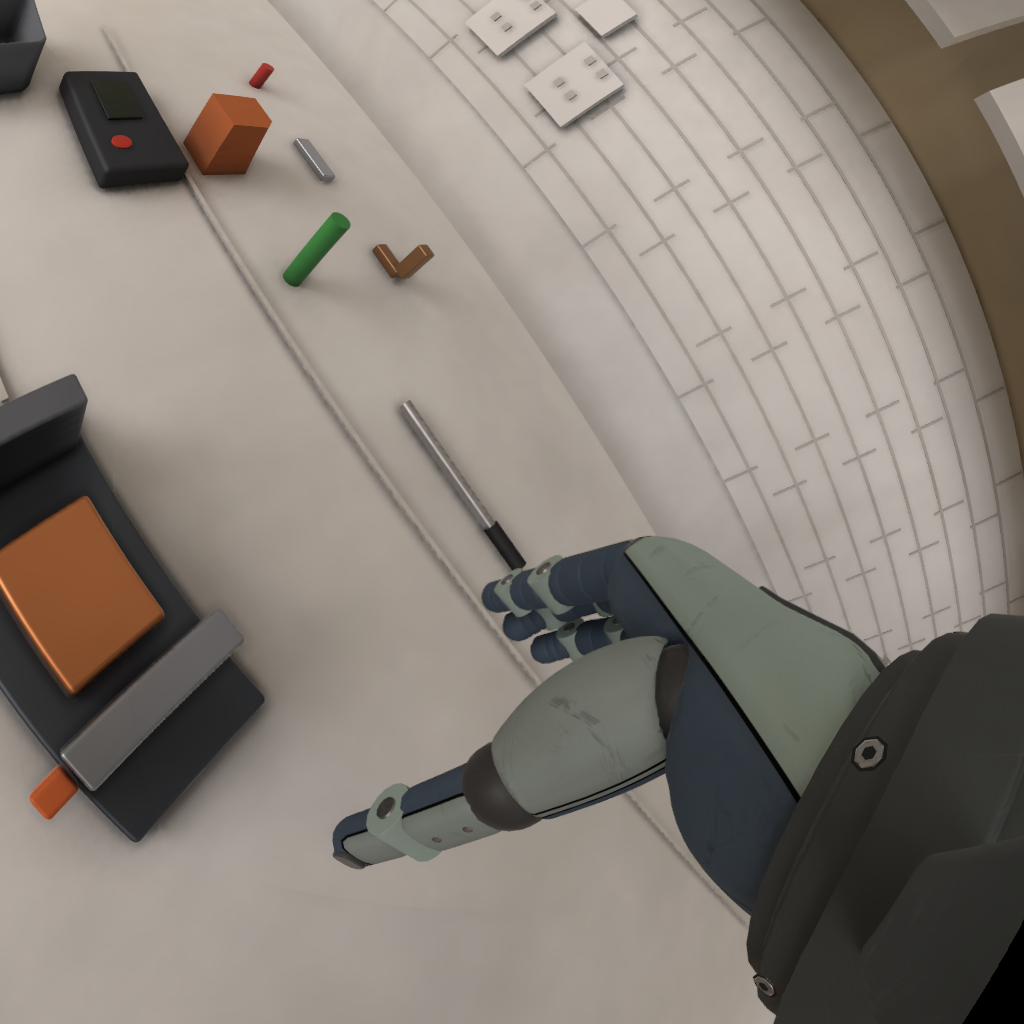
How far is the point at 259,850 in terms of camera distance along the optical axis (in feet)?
0.55

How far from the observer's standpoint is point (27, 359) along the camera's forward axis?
6.09 inches

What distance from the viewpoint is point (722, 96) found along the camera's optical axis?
691 millimetres

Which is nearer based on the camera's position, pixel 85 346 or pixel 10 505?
pixel 10 505

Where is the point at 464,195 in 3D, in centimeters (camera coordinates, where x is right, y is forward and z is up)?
(-10.7, 98.8, 71.0)

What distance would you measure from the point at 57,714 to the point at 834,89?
1.27 metres

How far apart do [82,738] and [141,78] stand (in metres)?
0.49

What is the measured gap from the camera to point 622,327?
40.12 inches

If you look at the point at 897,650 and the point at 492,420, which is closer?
the point at 492,420

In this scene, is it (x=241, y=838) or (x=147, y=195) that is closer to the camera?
(x=241, y=838)

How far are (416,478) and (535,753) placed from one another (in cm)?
28.2

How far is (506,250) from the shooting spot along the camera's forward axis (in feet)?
3.36

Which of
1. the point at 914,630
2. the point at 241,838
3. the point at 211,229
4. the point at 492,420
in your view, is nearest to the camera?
the point at 241,838

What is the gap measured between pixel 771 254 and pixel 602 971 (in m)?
1.11

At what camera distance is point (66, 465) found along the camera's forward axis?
154 millimetres

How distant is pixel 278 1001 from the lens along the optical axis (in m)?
0.13

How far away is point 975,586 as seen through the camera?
915 mm

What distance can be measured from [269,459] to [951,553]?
1382 mm

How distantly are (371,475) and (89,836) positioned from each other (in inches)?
10.03

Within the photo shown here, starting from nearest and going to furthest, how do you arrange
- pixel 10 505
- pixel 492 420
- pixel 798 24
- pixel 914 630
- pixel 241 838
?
pixel 10 505 < pixel 241 838 < pixel 492 420 < pixel 798 24 < pixel 914 630

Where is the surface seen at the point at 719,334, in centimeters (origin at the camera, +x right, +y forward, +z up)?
(42.3, 93.6, 36.2)

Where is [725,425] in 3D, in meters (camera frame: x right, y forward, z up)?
(0.460, 1.021, 0.186)

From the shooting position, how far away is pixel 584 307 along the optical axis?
1.03m
